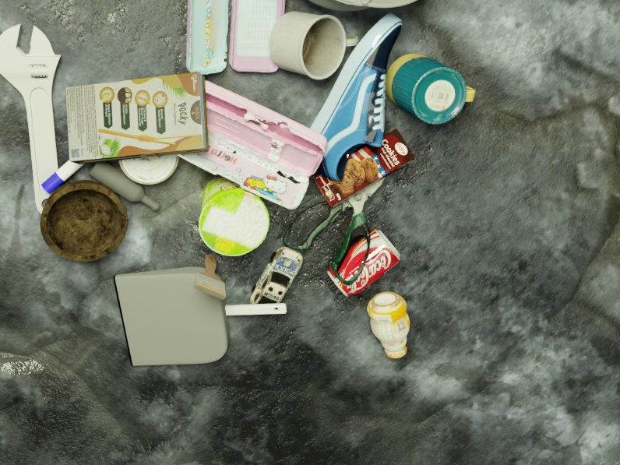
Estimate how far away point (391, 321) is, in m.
1.133
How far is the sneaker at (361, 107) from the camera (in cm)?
99.5
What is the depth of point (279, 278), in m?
1.099
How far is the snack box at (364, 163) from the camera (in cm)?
106.2
